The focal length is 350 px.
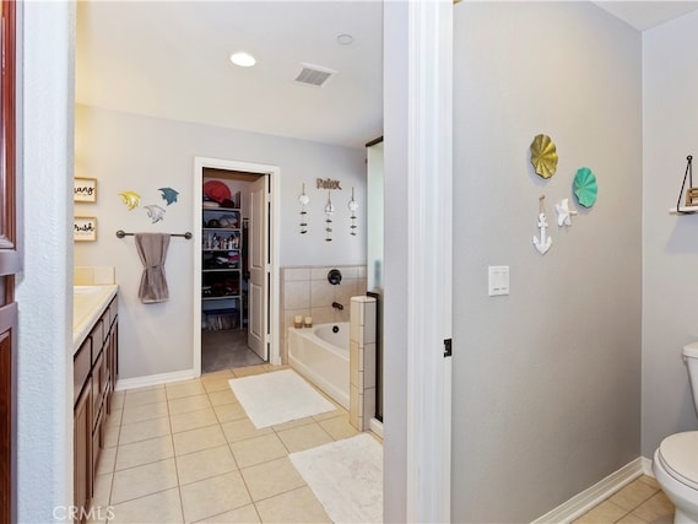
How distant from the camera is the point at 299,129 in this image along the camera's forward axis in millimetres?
3522

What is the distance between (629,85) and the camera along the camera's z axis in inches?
74.3

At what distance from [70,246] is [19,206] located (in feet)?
0.33

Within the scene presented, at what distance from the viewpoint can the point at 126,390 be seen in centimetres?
305

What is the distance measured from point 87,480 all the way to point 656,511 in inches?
101

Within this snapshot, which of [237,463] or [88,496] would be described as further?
[237,463]

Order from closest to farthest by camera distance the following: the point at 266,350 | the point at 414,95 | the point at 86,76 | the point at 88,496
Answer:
1. the point at 414,95
2. the point at 88,496
3. the point at 86,76
4. the point at 266,350

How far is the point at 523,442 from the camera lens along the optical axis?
143cm

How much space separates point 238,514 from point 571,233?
201cm

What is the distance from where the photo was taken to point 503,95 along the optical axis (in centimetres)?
134

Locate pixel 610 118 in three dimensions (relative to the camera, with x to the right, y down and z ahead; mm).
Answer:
(1303, -717, 1778)

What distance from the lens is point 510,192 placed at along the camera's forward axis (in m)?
1.37

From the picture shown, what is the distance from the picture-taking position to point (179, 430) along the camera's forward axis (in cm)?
241

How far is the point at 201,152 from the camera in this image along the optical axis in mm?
3355

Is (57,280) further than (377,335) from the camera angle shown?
No

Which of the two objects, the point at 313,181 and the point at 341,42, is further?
the point at 313,181

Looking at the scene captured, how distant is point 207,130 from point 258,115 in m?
0.59

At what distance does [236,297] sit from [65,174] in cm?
520

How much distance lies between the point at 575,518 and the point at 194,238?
11.0 ft

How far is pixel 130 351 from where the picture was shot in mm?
3114

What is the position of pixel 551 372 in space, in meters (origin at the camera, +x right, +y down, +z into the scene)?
(0.87, 0.47, 1.52)

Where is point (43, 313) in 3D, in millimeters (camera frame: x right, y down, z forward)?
(-515, 87, 581)

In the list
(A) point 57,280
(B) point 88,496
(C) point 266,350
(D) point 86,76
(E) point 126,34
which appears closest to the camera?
(A) point 57,280
